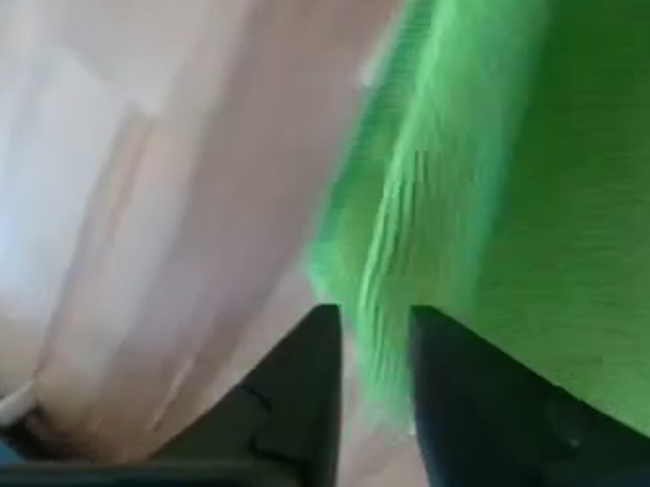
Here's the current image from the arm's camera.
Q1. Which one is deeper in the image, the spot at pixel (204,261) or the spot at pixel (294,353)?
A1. The spot at pixel (204,261).

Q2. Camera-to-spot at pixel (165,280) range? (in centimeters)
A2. Approximately 20.8 centimetres.

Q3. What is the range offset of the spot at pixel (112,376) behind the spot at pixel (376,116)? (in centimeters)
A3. Approximately 8.7 centimetres.

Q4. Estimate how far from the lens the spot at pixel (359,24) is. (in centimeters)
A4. Approximately 14.6 centimetres.

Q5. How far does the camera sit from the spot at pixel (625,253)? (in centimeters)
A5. Approximately 13.5 centimetres.

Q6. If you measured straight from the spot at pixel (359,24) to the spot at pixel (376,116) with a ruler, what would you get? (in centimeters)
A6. Approximately 2.2 centimetres.

